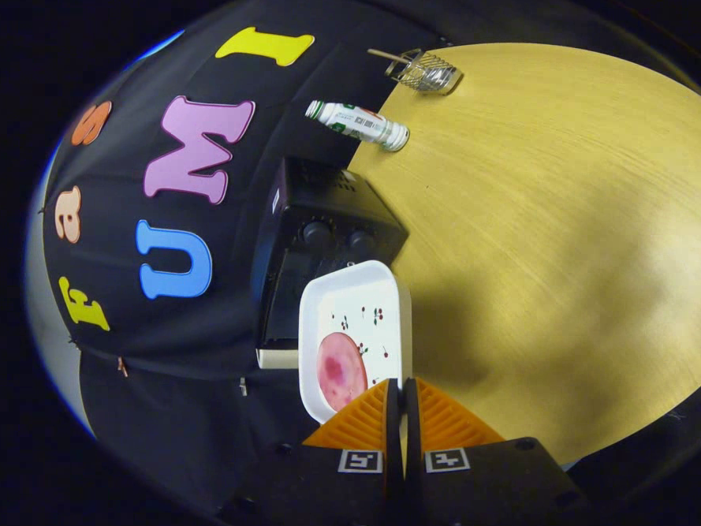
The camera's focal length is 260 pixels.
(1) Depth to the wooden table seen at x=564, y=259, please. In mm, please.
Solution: 174
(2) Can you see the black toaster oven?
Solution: yes
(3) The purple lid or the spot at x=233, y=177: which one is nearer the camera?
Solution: no purple lid in view
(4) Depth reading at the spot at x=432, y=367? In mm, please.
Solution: 303
